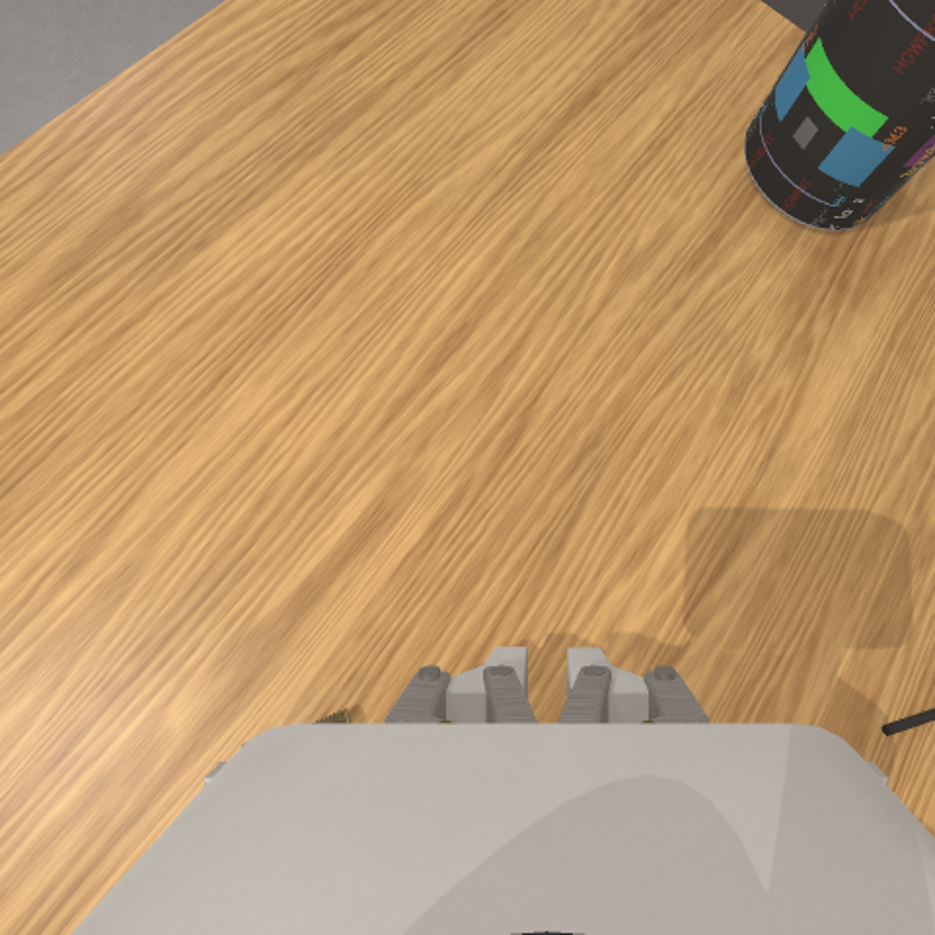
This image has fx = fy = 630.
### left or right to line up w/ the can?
Right

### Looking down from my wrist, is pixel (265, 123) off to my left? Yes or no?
Yes

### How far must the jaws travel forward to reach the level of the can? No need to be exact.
64 mm

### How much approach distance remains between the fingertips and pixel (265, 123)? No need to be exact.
89 mm

